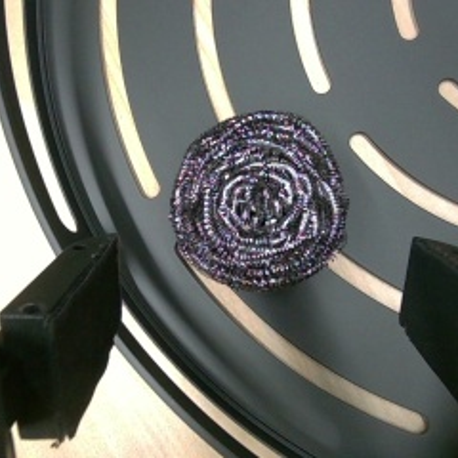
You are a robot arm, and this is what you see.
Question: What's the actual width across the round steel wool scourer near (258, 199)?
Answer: 5.5 centimetres

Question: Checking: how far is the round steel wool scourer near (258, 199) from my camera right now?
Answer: 12.8 centimetres

